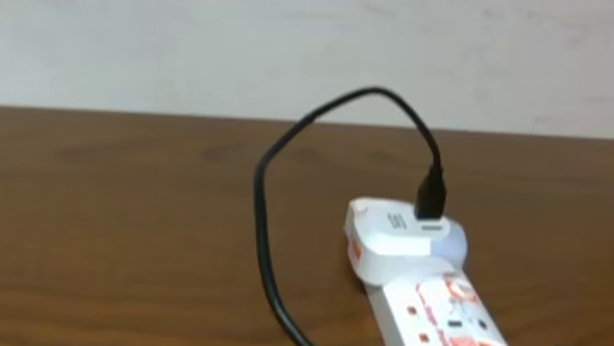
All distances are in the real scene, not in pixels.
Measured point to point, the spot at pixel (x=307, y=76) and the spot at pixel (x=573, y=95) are 307 millimeters apart.
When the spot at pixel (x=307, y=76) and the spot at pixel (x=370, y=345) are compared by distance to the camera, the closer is the spot at pixel (x=370, y=345).
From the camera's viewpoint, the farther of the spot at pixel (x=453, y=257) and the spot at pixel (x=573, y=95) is the spot at pixel (x=573, y=95).
